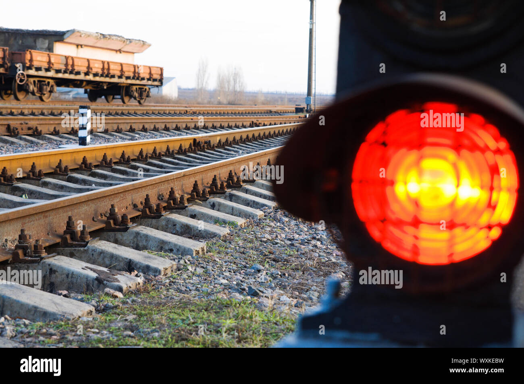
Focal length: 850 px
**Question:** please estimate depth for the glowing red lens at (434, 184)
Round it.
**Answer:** 42 in

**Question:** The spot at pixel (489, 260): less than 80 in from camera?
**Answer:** yep

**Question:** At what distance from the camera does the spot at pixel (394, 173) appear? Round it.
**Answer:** 42 in

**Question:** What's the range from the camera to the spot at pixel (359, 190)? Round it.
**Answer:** 42 in

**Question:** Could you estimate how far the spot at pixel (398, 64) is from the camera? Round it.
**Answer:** 42 in

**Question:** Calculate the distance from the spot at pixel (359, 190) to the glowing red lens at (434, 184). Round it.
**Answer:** 4 in

